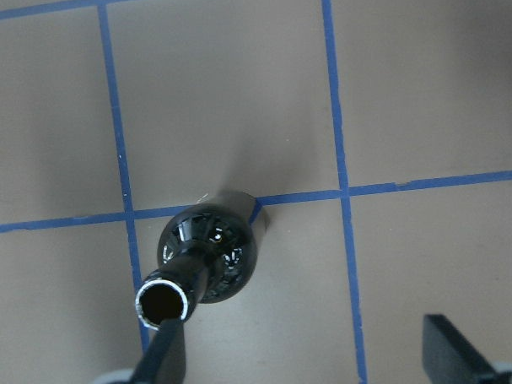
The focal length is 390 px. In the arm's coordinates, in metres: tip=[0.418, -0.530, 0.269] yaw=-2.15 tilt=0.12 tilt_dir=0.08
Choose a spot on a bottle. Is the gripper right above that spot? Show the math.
Bottle: pixel (207, 246)
Where the gripper would land: (302, 235)
Gap right in the picture ≈ -0.060 m
Gap up in the picture ≈ 0.019 m, ignoring height (the point only appears below the landing spot because of the viewpoint)
Picture right, in the arm's axes = (cos(yaw), sin(yaw)) = (cos(-2.15), sin(-2.15)) = (-0.547, -0.837)
Picture up, in the arm's axes = (-sin(yaw), cos(yaw)) = (0.837, -0.547)
Move = gap right × picture right + gap up × picture up = -0.060 × (-0.547, -0.837) + 0.019 × (0.837, -0.547) = (0.049, 0.040) m
Target = tip + move = (0.418, -0.530) + (0.049, 0.040) = (0.467, -0.490) m
Length of the move = √(0.049² + 0.040²) = 0.063 m
Lined up (within 0.02 m)? 0.063 ≥ 0.02, so no
